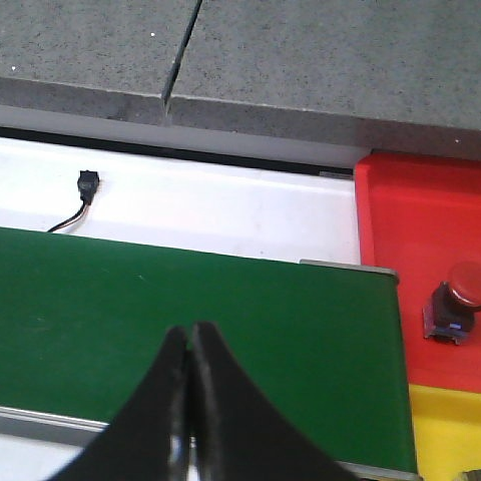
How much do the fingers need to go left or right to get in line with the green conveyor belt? Left: 11.6 centimetres.
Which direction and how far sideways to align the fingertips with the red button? Right: 22.1 centimetres.
